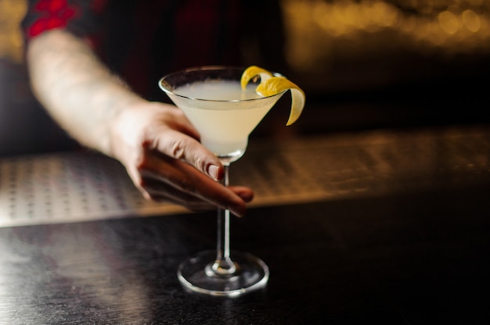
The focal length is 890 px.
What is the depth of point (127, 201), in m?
0.839
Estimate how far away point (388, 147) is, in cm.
99.2
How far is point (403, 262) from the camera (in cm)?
70.5
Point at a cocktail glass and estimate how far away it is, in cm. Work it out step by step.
Location: (228, 144)
Endpoints: (215, 68), (226, 294)
Size in pixels = sqrt((226 - 215)^2 + (294 - 68)^2) = 226 px
Physical size ≈ 17.8 cm
Distance = focal length * physical size / size in pixels = 890 * 17.8 / 226 = 70.1 cm
